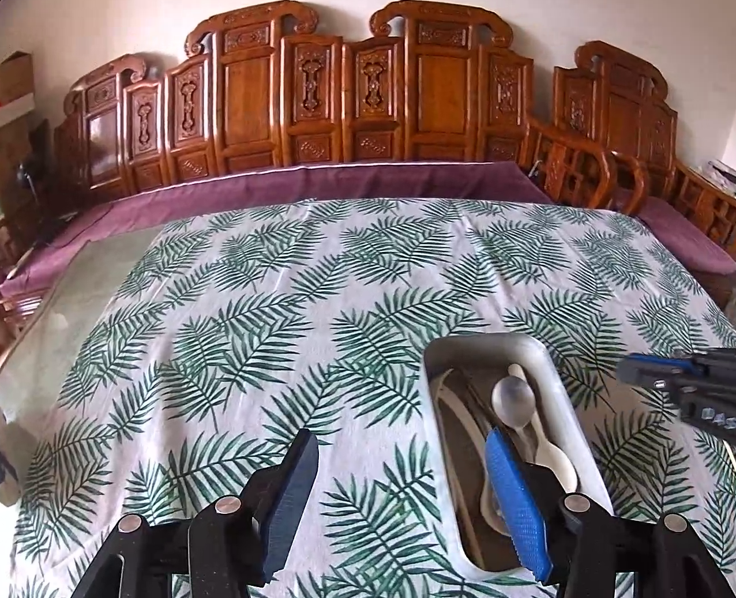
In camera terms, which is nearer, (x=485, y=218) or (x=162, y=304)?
(x=162, y=304)

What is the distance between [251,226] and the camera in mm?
620

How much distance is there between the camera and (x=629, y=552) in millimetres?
52

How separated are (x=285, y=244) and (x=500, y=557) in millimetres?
515

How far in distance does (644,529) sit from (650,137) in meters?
1.780

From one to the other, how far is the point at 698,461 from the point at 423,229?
0.530 metres

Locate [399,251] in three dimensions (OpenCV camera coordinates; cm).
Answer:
(4.7, -7.3, 53.4)

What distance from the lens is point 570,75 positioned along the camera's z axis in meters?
1.050

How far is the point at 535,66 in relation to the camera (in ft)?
3.537

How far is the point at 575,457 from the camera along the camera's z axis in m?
0.236

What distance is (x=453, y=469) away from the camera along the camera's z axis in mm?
264

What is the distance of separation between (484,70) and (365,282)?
111.1 cm

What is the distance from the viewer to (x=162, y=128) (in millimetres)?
1143

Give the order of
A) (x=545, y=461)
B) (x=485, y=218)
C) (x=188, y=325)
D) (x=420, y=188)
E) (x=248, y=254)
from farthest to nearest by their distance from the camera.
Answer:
(x=420, y=188) → (x=485, y=218) → (x=248, y=254) → (x=188, y=325) → (x=545, y=461)

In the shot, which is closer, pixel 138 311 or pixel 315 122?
pixel 138 311

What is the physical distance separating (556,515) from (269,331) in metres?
0.374

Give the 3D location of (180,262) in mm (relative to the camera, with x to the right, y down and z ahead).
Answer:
(-318, -70, 543)

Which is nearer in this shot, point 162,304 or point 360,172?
point 162,304

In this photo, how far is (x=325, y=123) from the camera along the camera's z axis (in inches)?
46.36

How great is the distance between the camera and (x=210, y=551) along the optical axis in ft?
0.200

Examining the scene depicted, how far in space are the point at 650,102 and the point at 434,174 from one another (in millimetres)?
1132

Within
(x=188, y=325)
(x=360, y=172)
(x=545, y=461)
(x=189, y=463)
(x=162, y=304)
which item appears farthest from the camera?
(x=360, y=172)

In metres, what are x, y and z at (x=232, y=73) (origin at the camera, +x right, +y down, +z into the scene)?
(-0.523, -0.862, 1.074)
